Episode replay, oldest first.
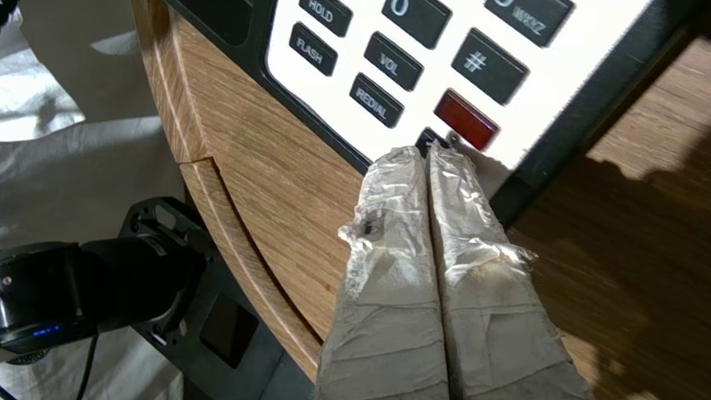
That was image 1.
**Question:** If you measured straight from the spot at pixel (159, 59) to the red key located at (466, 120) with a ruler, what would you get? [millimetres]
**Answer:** ~149 millimeters.

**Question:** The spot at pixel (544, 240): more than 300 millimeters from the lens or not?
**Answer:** Nope.

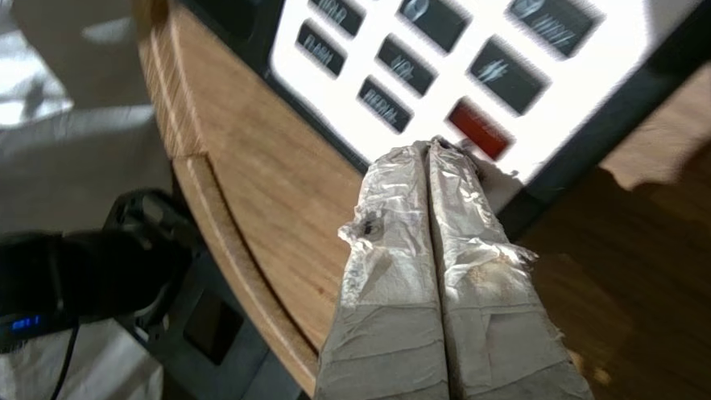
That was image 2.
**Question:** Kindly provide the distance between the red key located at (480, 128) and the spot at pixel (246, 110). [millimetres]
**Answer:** ~105 millimeters.

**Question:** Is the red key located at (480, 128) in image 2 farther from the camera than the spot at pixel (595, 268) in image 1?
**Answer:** Nope.

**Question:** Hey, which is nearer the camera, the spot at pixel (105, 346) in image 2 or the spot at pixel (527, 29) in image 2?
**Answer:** The spot at pixel (527, 29) in image 2.

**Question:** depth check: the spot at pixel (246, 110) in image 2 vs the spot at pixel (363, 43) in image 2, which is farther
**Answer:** The spot at pixel (246, 110) in image 2.

